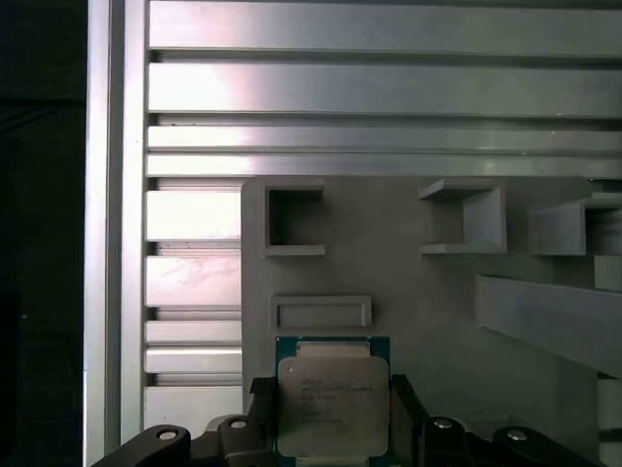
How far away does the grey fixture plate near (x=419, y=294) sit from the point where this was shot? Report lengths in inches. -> 9
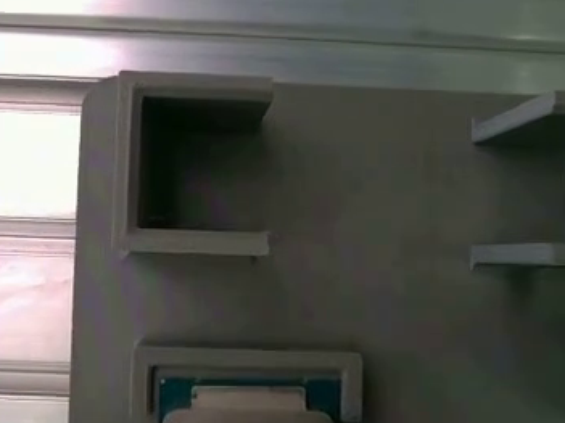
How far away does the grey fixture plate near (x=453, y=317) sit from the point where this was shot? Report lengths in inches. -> 7
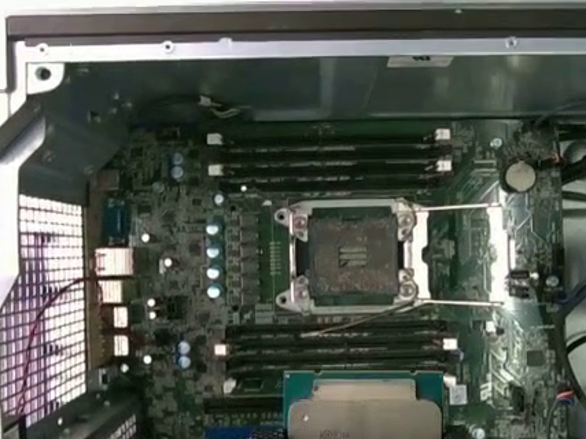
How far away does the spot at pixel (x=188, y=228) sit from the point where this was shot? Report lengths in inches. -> 14
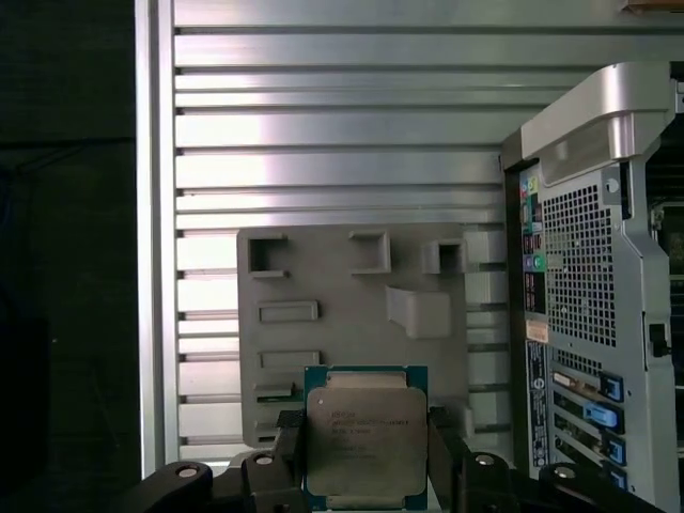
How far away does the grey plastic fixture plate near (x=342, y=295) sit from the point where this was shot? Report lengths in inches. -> 16
